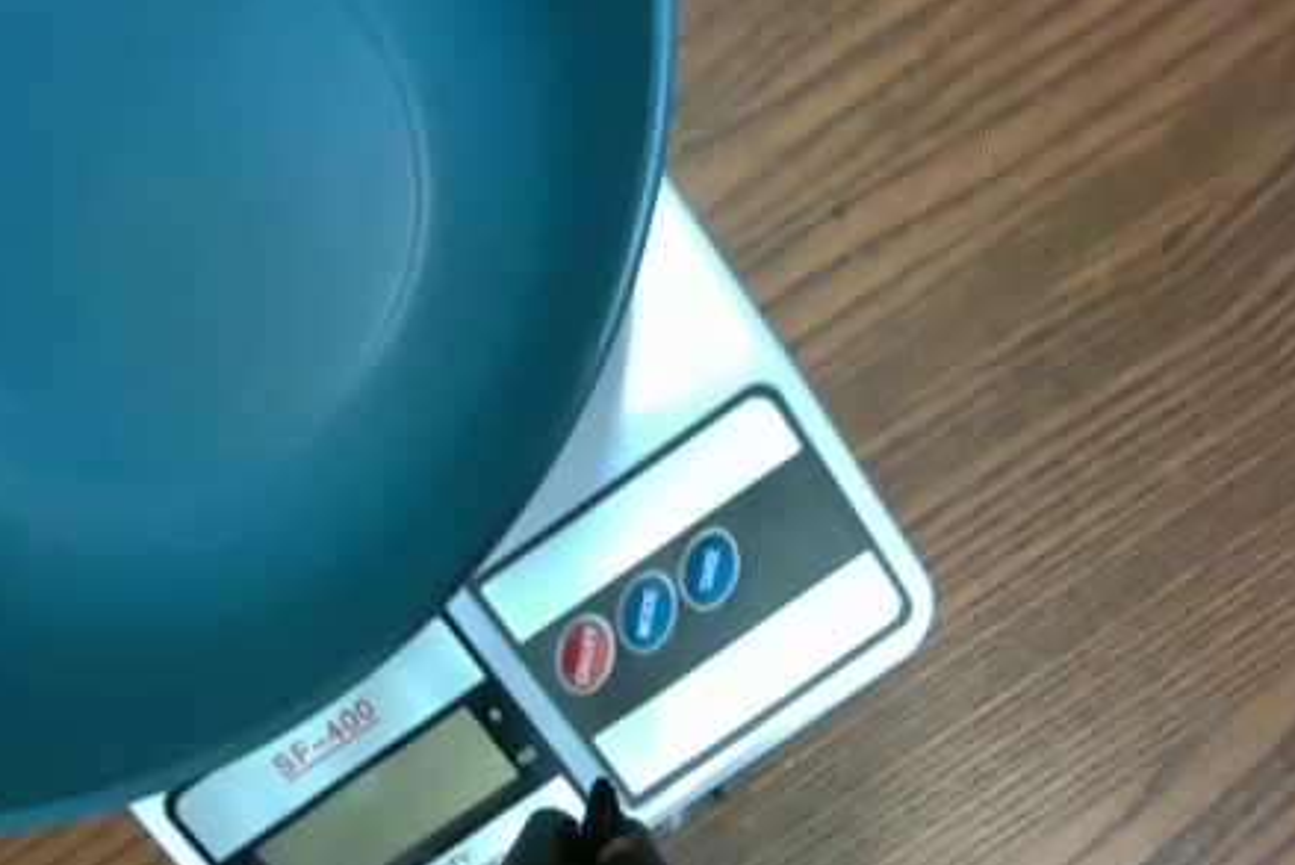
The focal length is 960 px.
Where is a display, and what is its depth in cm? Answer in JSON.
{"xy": [429, 783], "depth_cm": 18.7}
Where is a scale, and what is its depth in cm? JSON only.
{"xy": [697, 594], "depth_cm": 18.3}
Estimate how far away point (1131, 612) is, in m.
0.200
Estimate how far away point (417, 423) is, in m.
0.147
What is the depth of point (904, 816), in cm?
20.4
